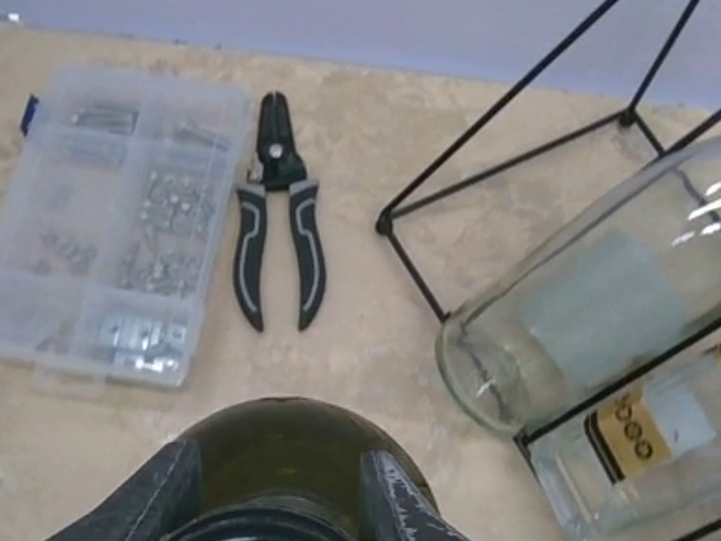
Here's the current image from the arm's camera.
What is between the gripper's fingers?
A shiny, rounded, dark olive-green object is between the fingers.
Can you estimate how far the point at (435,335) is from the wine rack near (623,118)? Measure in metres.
0.210
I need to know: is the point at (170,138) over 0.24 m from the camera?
yes
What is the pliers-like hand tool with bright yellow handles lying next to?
Its handles are black and grey, not yellow; it lies next to a clear plastic compartment box.
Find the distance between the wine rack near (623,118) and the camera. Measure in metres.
0.577
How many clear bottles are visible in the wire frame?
There are two clear bottles in the wire frame.
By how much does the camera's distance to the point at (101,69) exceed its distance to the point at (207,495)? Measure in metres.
0.402
